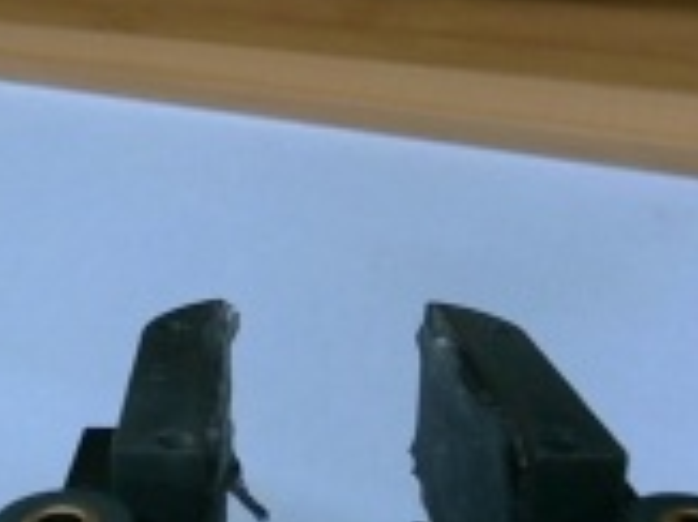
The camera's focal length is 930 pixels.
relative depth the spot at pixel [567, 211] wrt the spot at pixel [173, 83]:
-4.7 cm
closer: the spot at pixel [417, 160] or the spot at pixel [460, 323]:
the spot at pixel [460, 323]
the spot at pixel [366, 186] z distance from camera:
25.0 cm
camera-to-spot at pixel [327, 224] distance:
24.2 cm
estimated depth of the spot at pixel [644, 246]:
22.5 cm
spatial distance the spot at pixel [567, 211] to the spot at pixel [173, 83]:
12.4 cm
